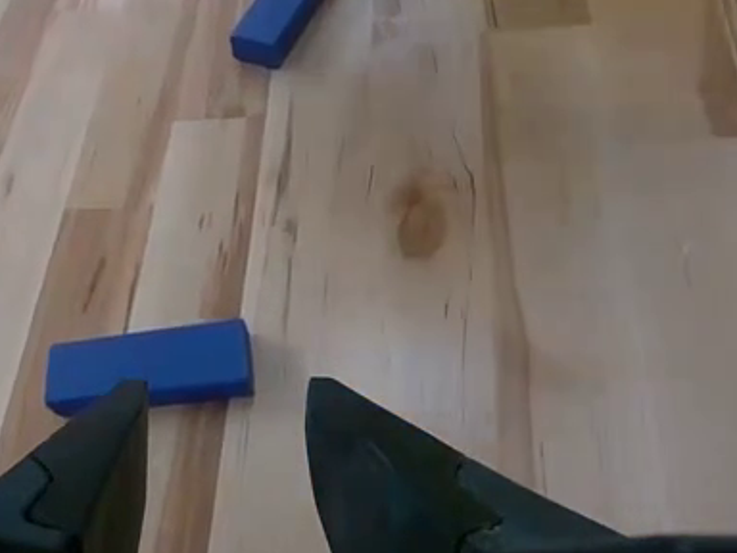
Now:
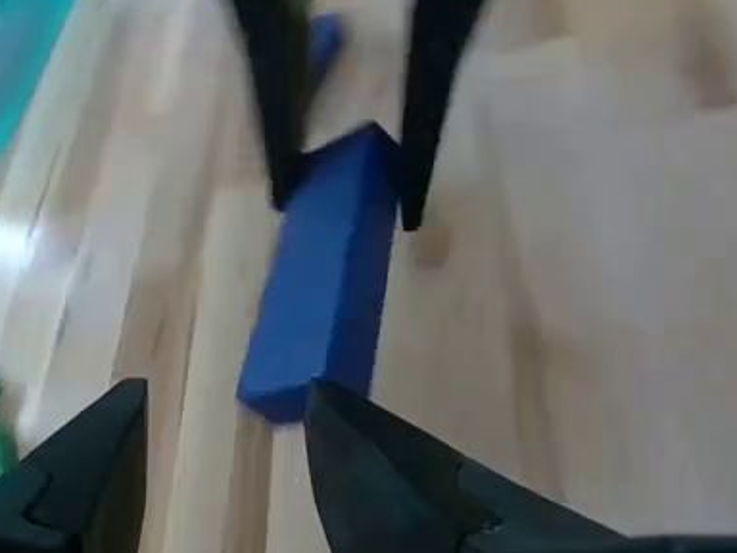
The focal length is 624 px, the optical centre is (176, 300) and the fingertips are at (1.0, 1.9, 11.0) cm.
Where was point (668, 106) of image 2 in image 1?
[682, 123]
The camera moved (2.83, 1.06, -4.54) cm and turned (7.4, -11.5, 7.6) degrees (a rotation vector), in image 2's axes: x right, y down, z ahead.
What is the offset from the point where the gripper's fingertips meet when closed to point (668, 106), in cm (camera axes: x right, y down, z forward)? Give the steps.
Match in image 1: (682, 123)
Lens distortion: small
Corrected for the turn = (682, 123) rotated by (-7.4, 11.5, -7.6) degrees = (875, 95)
Parallax in x = 875 - 668 = 207 px
Pixels from centre = 875 - 176 = 699 px
Depth = (focal length * move right - pixels from centre * move ahead) / parallax = (624 * 2.83 - 699 * (-4.54)) / 207 = (1765.92 - (-3173.46)) / 207 = 4939.38 / 207 = 23.9 cm
Right of the camera ≈ 19.1 cm
Down from the camera ≈ -7.6 cm
Offset = (right, down, depth) - fingertips = (19.1, -7.6, 23.9) - (1.0, 1.9, 11.0) = (18.1, -9.5, 12.9) cm
Is that point where the fingertips would close? no
